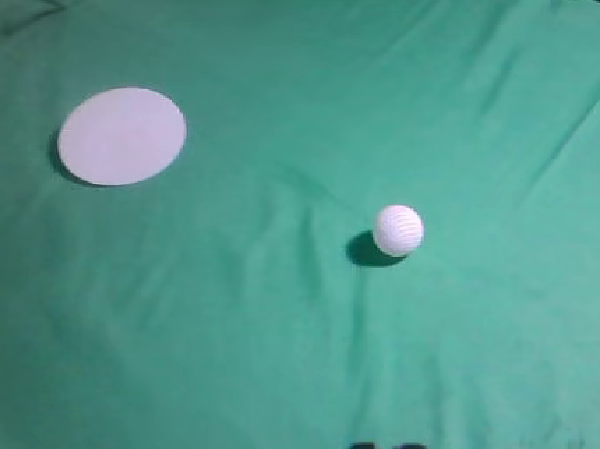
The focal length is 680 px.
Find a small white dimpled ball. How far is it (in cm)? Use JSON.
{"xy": [398, 232], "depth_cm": 52.5}
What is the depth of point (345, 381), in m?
0.493
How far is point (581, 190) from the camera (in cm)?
57.6
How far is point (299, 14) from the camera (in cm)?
77.4
